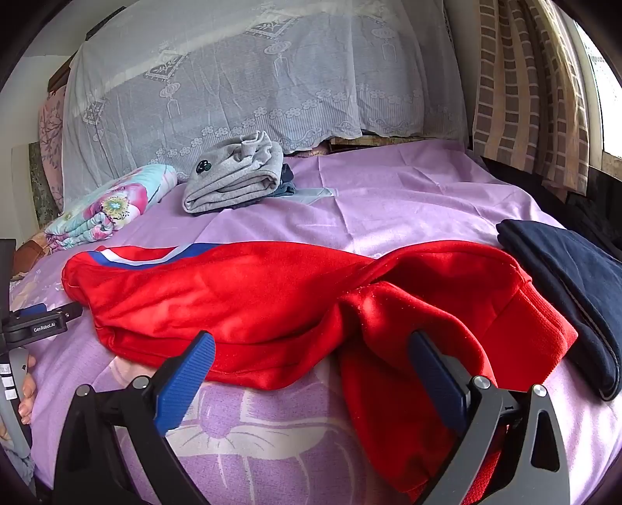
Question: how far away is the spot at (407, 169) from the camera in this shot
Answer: 22.3in

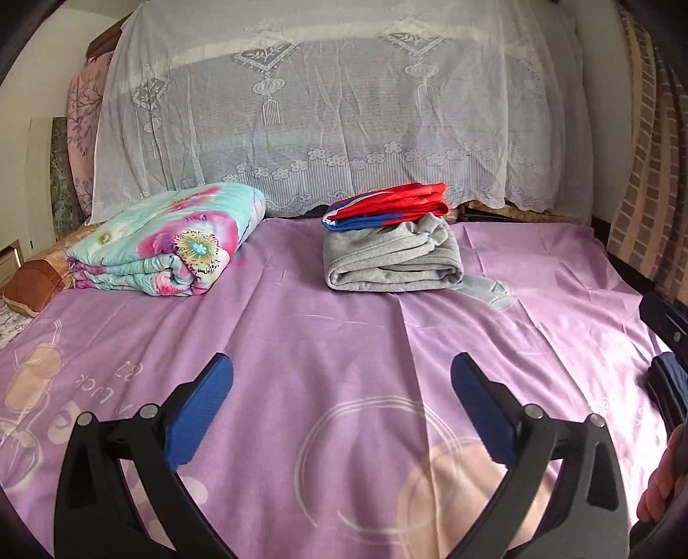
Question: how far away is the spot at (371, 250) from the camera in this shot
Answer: 16.1in

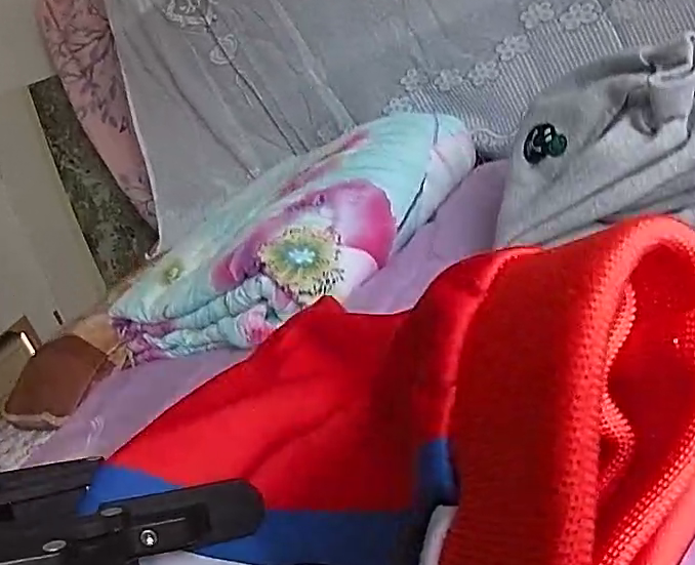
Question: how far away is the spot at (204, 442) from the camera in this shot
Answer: 8.6in

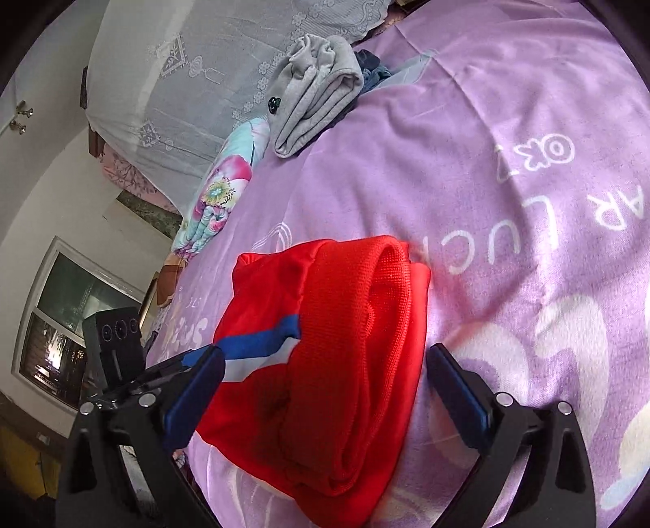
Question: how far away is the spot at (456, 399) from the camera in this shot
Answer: 2.9in

